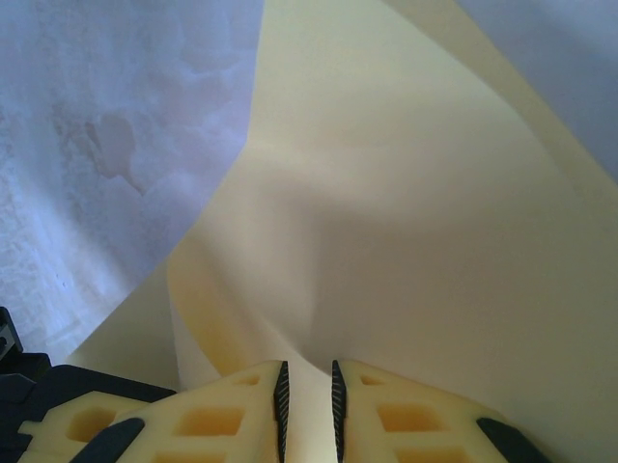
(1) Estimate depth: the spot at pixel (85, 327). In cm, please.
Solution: 22.2
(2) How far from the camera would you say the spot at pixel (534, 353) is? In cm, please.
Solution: 6.3
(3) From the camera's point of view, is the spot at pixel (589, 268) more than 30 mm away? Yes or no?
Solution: yes
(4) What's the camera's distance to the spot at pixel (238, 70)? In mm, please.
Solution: 91
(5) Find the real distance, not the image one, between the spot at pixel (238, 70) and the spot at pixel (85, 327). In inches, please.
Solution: 7.8
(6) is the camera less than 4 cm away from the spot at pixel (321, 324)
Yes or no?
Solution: no
